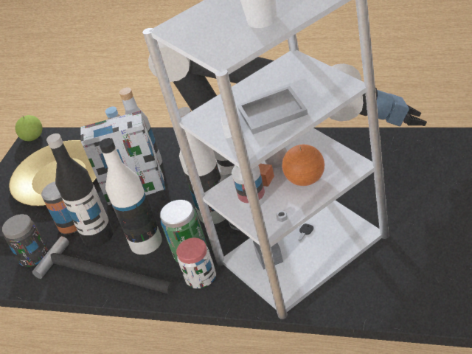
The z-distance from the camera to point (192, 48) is 1.2m.
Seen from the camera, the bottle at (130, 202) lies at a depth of 1.6m.
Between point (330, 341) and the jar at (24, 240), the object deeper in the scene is point (330, 341).
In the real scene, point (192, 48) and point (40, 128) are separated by 1.1m, point to point.
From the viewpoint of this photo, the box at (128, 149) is 1.8m away.
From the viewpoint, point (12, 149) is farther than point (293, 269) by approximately 0.6m.
